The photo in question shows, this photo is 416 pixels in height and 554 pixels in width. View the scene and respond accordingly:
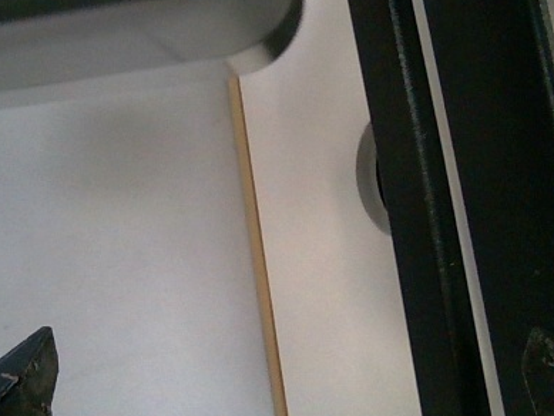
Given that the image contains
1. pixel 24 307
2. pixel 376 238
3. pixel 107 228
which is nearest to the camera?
pixel 376 238

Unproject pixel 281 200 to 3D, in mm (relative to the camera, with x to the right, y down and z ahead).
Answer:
(1, -3, 241)

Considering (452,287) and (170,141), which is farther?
(170,141)

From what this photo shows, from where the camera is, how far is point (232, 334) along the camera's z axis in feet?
0.857

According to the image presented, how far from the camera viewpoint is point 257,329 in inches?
10.51

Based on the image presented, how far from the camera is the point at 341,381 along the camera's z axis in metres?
0.208

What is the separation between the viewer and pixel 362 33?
12.3 centimetres

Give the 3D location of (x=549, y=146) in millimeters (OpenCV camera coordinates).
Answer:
(55, -12, 119)

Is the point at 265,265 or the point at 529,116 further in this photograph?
the point at 265,265

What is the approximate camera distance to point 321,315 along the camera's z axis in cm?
21.9

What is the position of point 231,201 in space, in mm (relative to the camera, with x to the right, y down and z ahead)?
(-22, -3, 273)

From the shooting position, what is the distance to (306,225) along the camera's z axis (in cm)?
22.2

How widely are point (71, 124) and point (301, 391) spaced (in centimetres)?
15.2

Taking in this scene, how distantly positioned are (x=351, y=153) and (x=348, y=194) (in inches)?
0.56

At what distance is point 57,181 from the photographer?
9.36 inches

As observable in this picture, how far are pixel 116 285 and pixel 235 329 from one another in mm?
59

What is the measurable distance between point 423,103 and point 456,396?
56 millimetres

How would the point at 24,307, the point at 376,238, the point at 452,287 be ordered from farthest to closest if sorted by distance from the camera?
the point at 24,307, the point at 376,238, the point at 452,287

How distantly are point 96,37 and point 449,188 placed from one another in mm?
76

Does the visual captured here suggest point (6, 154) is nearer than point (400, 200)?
No

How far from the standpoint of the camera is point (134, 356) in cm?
23.9

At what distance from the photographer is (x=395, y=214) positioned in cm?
12.0

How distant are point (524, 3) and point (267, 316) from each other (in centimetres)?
18.0
